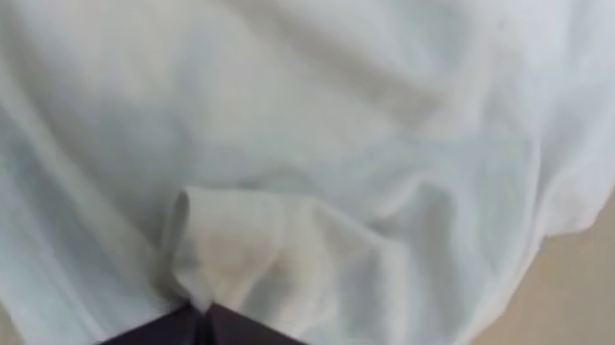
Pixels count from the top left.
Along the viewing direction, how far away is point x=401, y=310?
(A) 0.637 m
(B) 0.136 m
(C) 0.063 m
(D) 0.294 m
B
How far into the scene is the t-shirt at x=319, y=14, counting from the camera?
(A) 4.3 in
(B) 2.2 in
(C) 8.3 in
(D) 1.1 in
A
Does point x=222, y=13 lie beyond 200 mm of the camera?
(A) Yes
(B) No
B
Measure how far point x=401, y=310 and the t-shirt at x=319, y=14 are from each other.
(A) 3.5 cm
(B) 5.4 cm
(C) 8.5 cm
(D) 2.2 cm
C
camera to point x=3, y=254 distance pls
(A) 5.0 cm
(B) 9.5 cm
B
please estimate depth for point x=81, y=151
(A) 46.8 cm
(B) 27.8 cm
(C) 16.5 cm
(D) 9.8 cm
D
